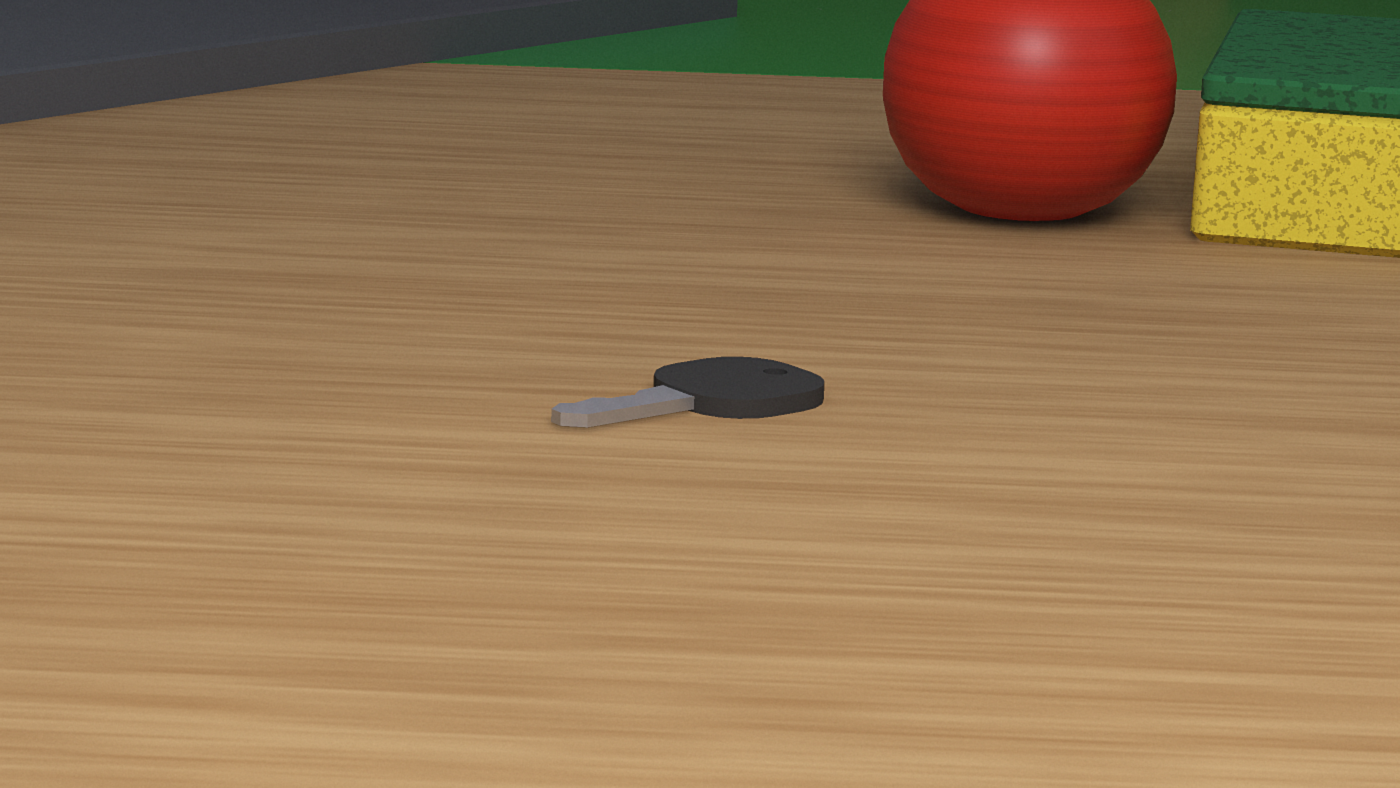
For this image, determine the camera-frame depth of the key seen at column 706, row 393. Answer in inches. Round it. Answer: about 19 in
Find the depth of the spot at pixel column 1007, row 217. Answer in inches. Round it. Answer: about 25 in
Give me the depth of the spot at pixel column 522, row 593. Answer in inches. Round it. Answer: about 15 in
